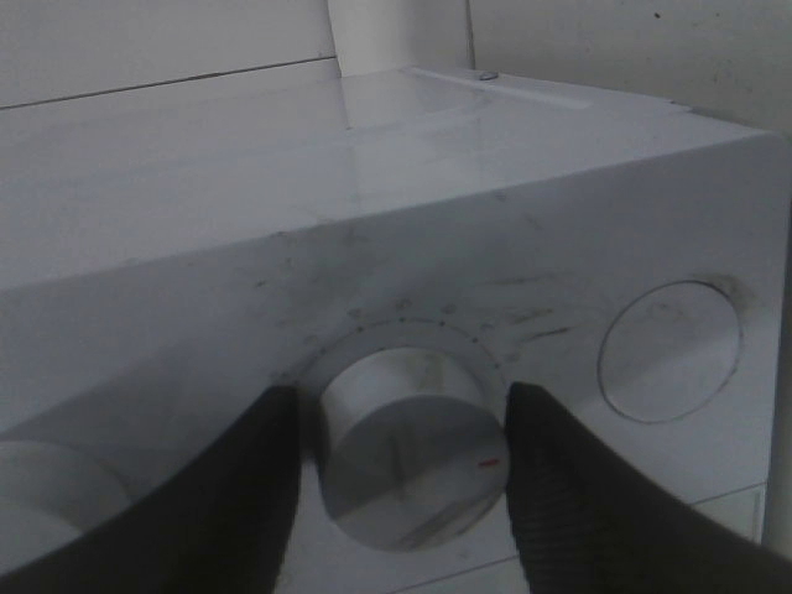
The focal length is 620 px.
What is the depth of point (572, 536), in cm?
8.3
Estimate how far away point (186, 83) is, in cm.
83.8
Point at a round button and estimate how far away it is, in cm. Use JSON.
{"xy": [668, 354], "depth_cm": 13.9}
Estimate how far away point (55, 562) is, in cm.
6.4
